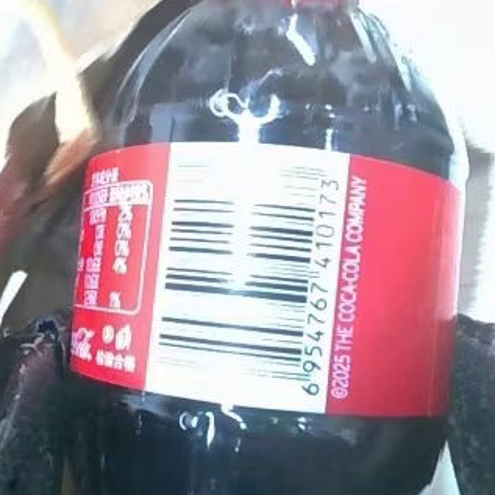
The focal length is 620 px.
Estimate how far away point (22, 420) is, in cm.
7.3
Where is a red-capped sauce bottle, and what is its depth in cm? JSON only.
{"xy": [270, 255], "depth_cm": 7.1}
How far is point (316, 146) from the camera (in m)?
0.073
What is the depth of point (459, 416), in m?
0.088
